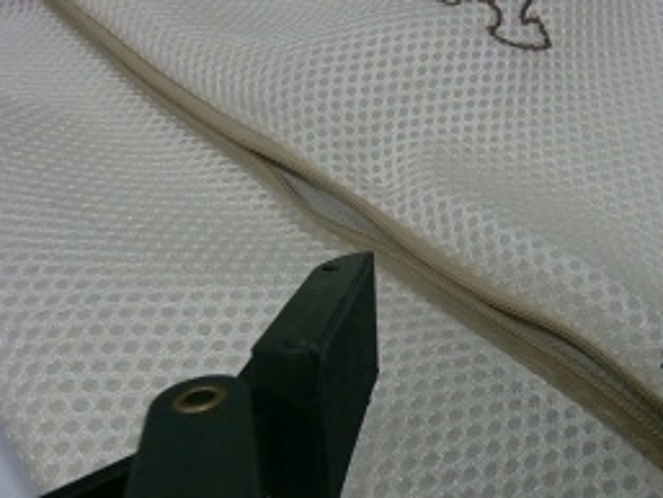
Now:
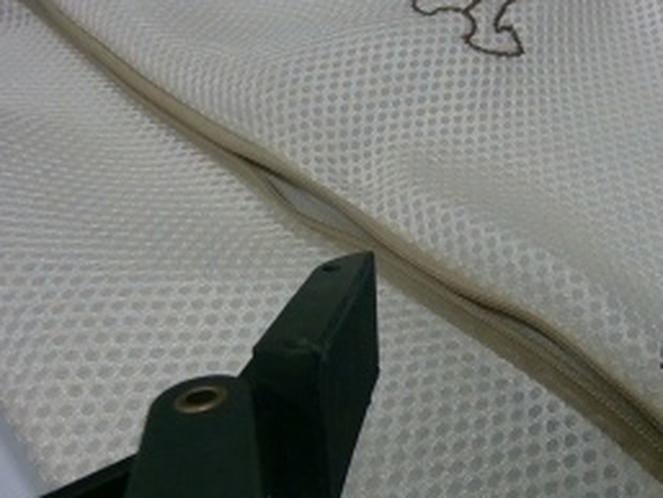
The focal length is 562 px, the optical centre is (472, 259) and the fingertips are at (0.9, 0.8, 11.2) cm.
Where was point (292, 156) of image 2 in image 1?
[309, 153]
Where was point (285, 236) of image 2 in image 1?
[300, 237]
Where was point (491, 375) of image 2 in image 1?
[505, 377]
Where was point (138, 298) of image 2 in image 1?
[146, 303]
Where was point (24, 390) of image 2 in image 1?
[26, 404]
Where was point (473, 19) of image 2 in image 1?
[498, 10]
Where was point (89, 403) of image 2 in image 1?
[95, 419]
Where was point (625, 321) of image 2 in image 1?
[647, 322]
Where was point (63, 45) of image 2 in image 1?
[67, 31]
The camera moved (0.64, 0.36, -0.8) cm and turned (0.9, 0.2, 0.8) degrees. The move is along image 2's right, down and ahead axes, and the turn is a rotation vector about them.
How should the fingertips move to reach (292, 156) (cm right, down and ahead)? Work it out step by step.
Match in image 1: (309, 153)
Lens distortion: small
Without the rotation = (309, 153) rotated by (-0.9, -0.2, -0.8) degrees = (306, 164)
Shift in x = 306 - 292 = 14 px
Pixels from centre = 306 - 472 = -166 px
Depth = (focal length · move right - pixels from centre · move ahead) / shift = (562 · 0.64 - (-166) · (-0.8)) / 14 = (359.68 - 132.8) / 14 = 226.88 / 14 = 16.2 cm
Right of the camera = (x - centre x) · depth / focal length = (292 - 472) · 16.2 / 562 = -5.2 cm
Down from the camera = (y - centre y) · depth / focal length = (156 - 259) · 16.2 / 562 = -3.0 cm
From the fingertips = (right, down, depth) - fingertips = (-5.2, -3.0, 16.2) - (0.9, 0.8, 11.2) = (-6.1, -3.8, 5.0) cm
Is that point where the fingertips would close? no
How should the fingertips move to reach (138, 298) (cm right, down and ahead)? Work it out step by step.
Match in image 1: (146, 303)
Lens distortion: small
Without the rotation = (146, 303) rotated by (-0.9, -0.2, -0.8) degrees = (144, 317)
Shift in y = 317 - 298 = 19 px
Pixels from centre = 317 - 259 = 58 px
Depth = (focal length · move down - pixels from centre · move ahead) / shift = (562 · 0.36 - 58 · (-0.8)) / 19 = (202.32 - (-46.4)) / 19 = 248.72 / 19 = 13.1 cm
Right of the camera = (x - centre x) · depth / focal length = (138 - 472) · 13.1 / 562 = -7.8 cm
Down from the camera = (y - centre y) · depth / focal length = (298 - 259) · 13.1 / 562 = 0.9 cm
From the fingertips = (right, down, depth) - fingertips = (-7.8, 0.9, 13.1) - (0.9, 0.8, 11.2) = (-8.7, 0.1, 1.9) cm
Is that point where the fingertips would close? no
